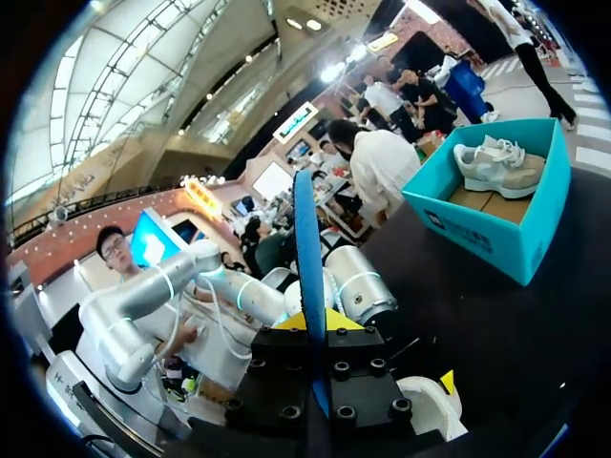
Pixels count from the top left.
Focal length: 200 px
How much deeper does the spot at pixel 275,258 sit in the image than the spot at pixel 246,282? No need to be exact.
1.2 m
How much deeper does the spot at pixel 309,111 sit in the image than the spot at pixel 168,287? No need to be exact.
5.3 m
How much deeper does the spot at pixel 409,87 sit in the image than the spot at pixel 424,274? No need to be exact.
1.5 m
